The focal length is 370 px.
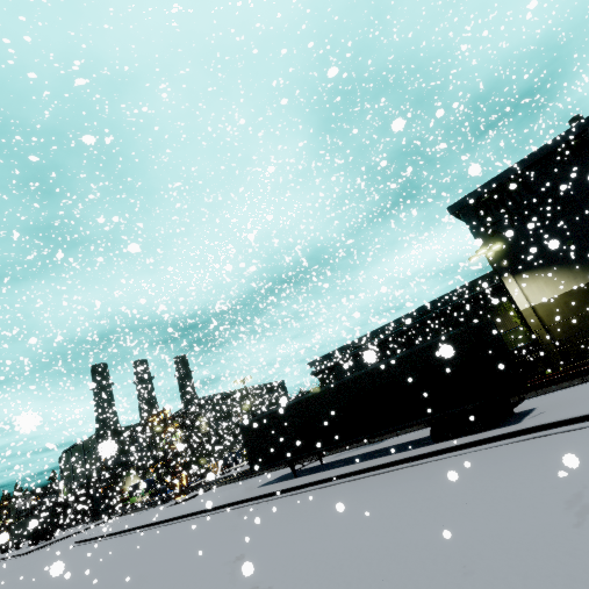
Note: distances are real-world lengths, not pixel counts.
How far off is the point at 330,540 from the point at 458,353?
8431 millimetres

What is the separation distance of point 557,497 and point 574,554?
2163 millimetres

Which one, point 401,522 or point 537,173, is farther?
point 537,173

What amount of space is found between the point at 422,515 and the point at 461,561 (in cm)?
274

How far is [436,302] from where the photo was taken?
44157 millimetres

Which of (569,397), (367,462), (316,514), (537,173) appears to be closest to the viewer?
(316,514)

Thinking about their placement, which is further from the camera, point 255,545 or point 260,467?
point 260,467

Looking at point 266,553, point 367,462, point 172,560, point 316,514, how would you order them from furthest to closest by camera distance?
point 367,462 > point 172,560 > point 316,514 > point 266,553

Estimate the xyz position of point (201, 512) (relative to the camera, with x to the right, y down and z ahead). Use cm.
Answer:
(-517, 1213, 2103)

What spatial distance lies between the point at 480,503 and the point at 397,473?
20.1 ft

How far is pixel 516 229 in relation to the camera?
3086 cm

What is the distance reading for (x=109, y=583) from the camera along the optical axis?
1255 cm

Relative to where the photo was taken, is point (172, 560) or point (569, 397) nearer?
point (172, 560)

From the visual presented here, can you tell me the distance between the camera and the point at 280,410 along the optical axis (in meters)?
8.38

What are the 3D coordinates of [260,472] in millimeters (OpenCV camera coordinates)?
(-2911, 15337, 32592)

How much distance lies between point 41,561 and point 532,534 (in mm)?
35390

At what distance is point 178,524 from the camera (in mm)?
20893

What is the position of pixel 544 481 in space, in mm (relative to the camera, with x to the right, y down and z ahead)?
(4960, 3712, 7548)

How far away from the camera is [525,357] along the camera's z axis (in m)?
31.8

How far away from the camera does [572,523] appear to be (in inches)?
218

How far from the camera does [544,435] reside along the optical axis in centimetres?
1105

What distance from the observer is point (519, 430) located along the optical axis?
11.9 m

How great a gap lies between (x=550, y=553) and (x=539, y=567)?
13.4 inches
